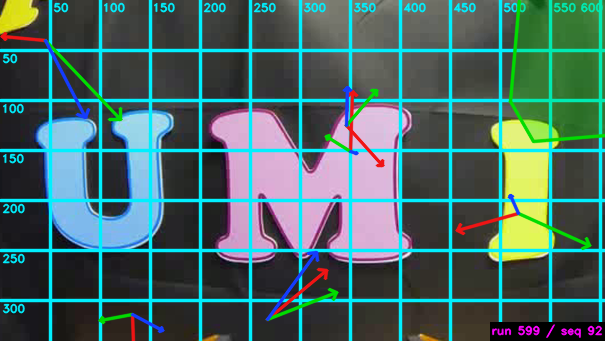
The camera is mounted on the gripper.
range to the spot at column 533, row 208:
61.7 centimeters
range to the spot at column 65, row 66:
63.8 centimeters
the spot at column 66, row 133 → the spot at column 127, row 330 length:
50.4 centimeters
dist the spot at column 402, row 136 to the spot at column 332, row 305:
38.1 centimeters
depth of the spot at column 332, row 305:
64.7 centimeters
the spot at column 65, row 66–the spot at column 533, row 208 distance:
104.3 centimeters
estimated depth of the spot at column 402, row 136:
62.9 centimeters
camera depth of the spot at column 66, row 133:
63.6 centimeters
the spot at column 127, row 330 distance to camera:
67.5 centimeters
